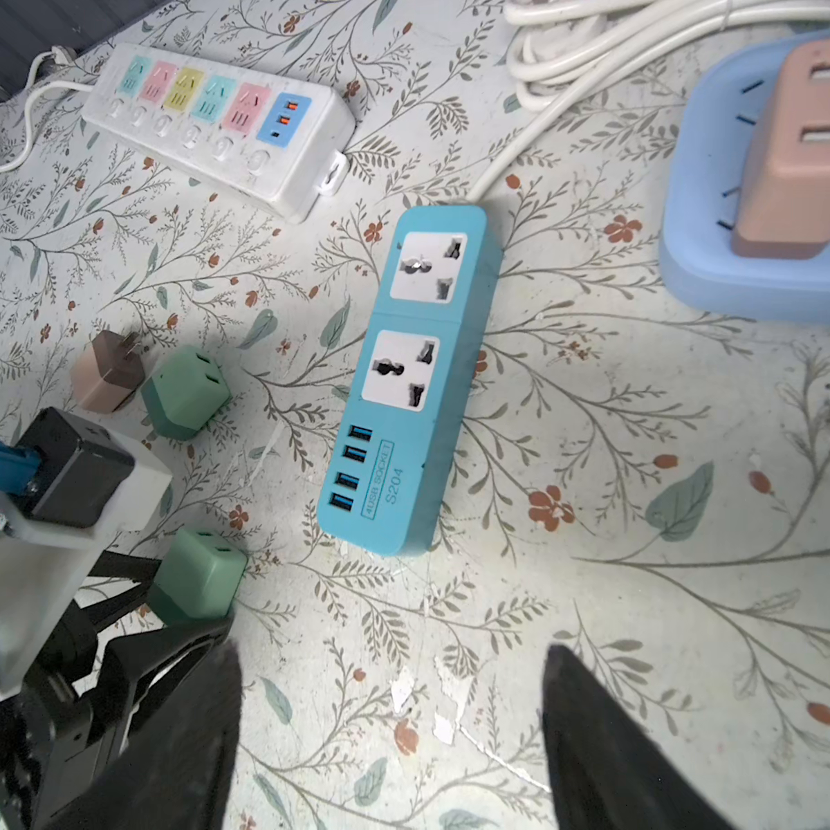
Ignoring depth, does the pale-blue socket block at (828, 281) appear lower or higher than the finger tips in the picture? higher
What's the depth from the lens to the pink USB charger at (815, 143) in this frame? 0.124 m
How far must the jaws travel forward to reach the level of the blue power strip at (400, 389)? 0.135 m
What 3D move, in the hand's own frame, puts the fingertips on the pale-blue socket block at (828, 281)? right 0.148 m / up 0.052 m / forward 0.092 m
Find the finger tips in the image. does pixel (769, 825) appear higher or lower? lower
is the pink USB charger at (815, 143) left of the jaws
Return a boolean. false
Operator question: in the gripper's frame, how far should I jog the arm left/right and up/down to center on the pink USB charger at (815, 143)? right 0.115 m / up 0.090 m
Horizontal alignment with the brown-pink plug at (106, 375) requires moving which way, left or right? left
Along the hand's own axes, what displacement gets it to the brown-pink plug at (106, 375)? left 0.197 m / down 0.044 m / forward 0.243 m
